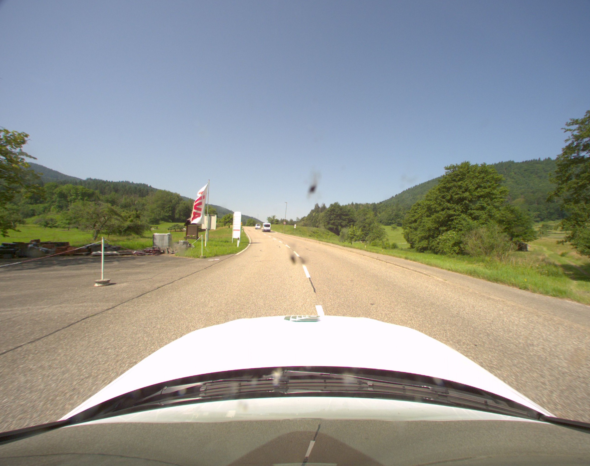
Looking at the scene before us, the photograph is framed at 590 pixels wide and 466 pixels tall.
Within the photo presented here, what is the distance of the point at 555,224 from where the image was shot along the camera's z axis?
23.4m

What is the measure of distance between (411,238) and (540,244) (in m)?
54.5

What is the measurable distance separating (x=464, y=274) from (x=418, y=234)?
178 feet

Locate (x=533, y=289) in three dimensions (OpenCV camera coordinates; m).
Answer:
(5.96, 1.46, 5.62)

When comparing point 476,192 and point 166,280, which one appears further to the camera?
point 476,192

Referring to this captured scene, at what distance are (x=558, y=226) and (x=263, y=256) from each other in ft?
102

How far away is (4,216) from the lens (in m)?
12.1

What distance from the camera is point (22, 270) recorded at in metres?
8.29

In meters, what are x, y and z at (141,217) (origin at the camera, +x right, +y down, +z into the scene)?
(-45.45, -4.11, 63.53)

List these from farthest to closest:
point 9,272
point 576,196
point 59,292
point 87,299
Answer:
point 576,196
point 9,272
point 59,292
point 87,299

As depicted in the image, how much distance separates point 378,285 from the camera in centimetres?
623

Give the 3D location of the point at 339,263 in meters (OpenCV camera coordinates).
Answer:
(1.91, 1.48, 10.45)

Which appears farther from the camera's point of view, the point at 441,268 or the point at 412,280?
the point at 441,268

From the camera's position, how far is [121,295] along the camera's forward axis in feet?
17.6

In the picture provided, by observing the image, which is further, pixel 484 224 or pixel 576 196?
pixel 484 224

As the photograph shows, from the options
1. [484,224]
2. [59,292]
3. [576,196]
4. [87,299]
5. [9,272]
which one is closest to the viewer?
[87,299]

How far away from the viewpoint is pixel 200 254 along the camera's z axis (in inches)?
525

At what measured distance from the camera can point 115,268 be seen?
29.4 ft

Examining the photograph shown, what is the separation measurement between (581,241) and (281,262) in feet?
89.7

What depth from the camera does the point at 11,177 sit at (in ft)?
36.4

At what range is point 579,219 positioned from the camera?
21.9 meters

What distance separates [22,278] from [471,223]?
52.1 metres

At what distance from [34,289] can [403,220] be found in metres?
70.1
